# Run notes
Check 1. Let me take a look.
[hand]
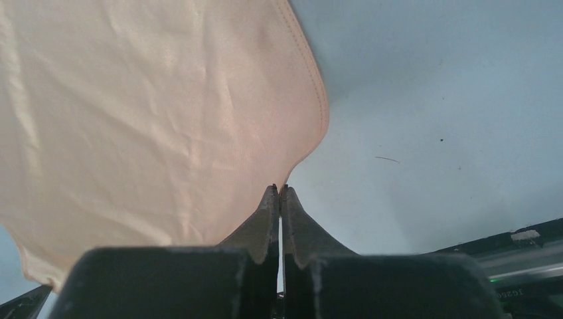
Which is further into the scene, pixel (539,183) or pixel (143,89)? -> pixel (143,89)
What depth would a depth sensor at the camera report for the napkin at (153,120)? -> about 239mm
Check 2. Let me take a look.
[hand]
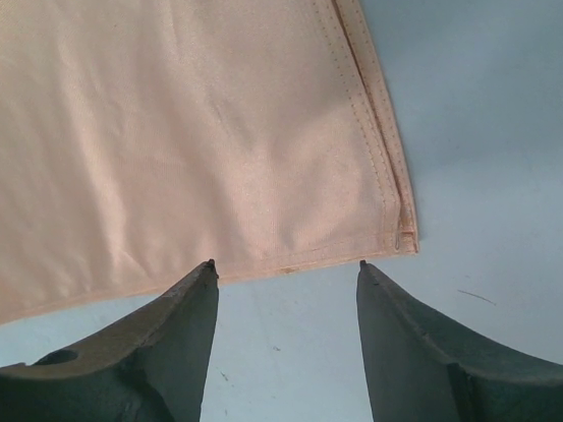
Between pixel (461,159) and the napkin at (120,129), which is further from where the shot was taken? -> the napkin at (120,129)
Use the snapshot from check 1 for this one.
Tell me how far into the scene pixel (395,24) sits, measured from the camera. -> about 154mm
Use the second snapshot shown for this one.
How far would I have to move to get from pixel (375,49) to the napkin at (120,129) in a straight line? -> about 135mm
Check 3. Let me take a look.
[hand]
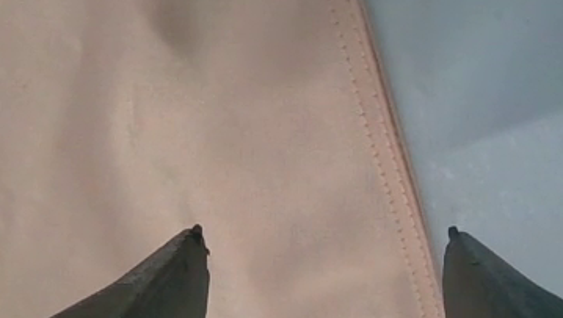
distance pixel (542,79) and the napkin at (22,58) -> about 133mm
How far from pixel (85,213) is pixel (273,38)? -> about 83mm
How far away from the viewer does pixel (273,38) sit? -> about 165mm
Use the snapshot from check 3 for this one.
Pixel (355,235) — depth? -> about 186mm
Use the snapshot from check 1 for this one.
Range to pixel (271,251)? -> about 73mm
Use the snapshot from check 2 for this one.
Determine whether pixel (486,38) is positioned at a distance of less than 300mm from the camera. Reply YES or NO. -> YES
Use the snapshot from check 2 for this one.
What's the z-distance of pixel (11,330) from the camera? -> about 405mm
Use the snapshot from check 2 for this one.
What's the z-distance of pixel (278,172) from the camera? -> about 194mm
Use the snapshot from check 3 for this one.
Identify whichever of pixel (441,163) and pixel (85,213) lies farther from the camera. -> pixel (85,213)
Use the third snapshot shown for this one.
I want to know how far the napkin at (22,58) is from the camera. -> about 185mm
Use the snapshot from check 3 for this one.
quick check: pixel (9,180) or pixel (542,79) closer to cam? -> pixel (542,79)
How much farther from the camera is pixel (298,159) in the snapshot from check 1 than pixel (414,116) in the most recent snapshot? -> 43mm
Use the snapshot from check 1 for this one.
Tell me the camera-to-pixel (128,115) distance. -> about 246mm
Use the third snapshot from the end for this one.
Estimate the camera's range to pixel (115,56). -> about 221mm
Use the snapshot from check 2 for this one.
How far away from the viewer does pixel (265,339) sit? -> about 251mm
